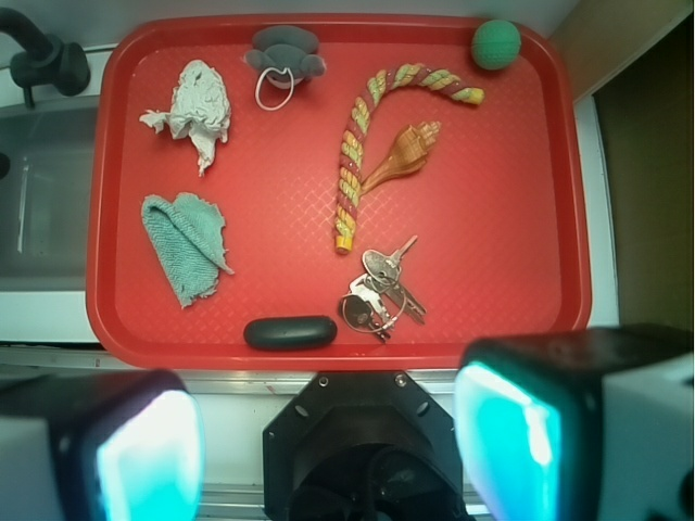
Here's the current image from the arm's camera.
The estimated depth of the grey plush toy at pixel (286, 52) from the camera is 272 mm.
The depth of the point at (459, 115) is 308 mm.
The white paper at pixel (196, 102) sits 271 mm from the camera.
